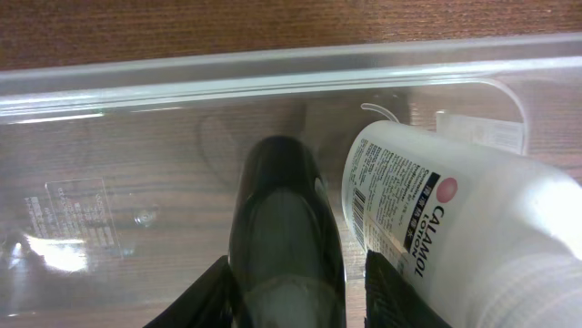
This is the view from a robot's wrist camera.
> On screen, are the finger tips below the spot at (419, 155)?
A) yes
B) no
A
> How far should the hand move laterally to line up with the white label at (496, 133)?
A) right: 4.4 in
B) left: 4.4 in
A
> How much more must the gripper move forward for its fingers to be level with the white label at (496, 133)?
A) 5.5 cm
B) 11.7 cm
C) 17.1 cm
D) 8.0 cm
D
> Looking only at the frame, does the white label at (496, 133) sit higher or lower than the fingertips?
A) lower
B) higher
B
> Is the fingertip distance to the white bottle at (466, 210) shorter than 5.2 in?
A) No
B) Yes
B
